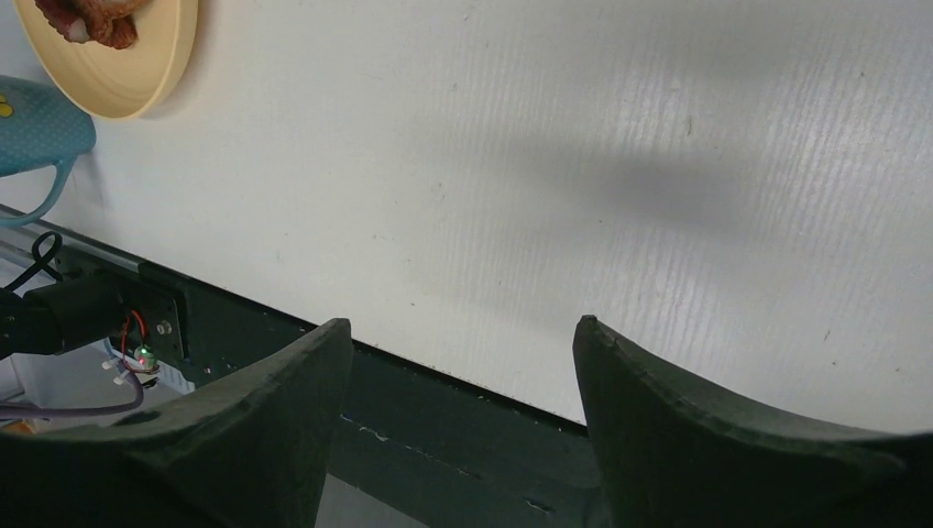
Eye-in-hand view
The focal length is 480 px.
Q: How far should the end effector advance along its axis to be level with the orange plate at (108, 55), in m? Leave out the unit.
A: 0.275
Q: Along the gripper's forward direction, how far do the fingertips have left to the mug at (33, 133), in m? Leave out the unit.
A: 0.231
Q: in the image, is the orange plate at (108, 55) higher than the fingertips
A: yes
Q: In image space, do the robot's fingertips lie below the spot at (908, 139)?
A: yes
